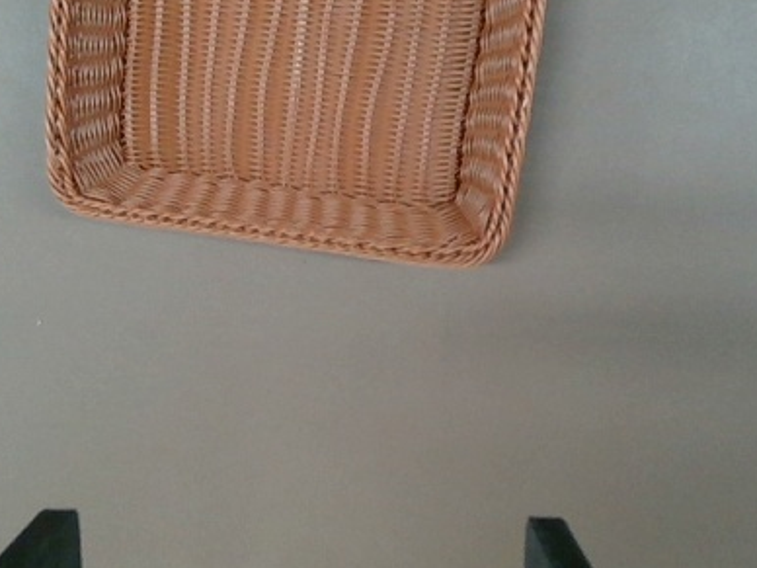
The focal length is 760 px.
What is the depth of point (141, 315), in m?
0.64
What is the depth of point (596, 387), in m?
0.63
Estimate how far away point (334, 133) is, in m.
0.60
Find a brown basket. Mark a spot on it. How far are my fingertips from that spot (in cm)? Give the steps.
Where the fingertips would meet: at (304, 558), depth ~ 16.4 cm
Brown basket: at (291, 63), depth ~ 59.1 cm
Ahead = object depth - fingertip depth = 59.1 - 16.4 = 42.7 cm
Right of the fingertips ~ -3.6 cm
Down from the fingertips ~ -22.5 cm
Straight-line distance = sqrt(ahead**2 + right**2 + down**2) = sqrt(42.7**2 + (-3.6)**2 + (-22.5)**2) = 48.4 cm
